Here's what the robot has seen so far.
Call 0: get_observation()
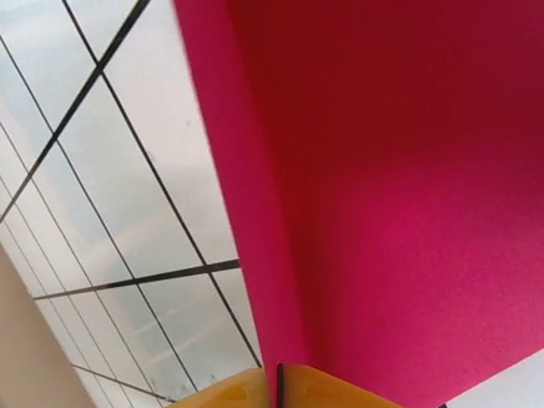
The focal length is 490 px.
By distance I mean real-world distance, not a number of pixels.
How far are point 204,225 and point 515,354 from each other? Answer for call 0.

12.9cm

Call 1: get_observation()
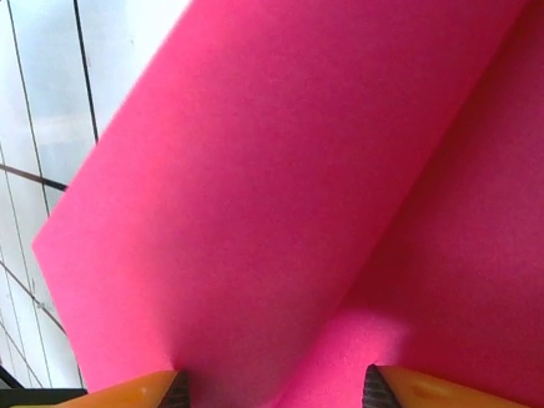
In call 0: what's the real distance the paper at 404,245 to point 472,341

2.9cm

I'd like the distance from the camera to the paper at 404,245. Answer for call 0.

12.3cm

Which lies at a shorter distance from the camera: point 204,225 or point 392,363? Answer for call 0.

point 392,363

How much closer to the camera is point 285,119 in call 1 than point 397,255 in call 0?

4.6cm

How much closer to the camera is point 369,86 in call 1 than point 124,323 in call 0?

29.5cm

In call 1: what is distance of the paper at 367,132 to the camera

7.7cm

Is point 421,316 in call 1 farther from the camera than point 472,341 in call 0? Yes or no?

no

